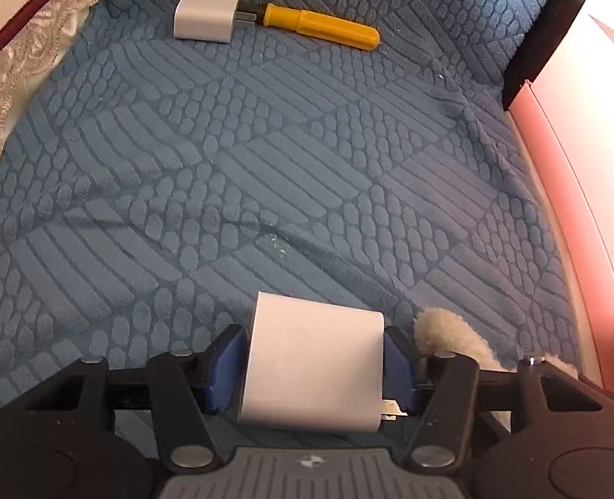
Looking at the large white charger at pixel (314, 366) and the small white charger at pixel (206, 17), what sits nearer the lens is the large white charger.
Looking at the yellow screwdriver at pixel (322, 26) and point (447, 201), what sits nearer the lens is point (447, 201).
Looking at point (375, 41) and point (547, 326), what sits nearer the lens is point (547, 326).
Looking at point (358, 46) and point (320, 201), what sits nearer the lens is point (320, 201).
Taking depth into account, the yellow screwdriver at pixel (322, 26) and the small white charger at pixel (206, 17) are 3.6in apart.
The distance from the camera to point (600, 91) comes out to 8.4in.
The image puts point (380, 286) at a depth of 7.7in.
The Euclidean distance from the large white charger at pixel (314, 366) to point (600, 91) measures 10.3in.
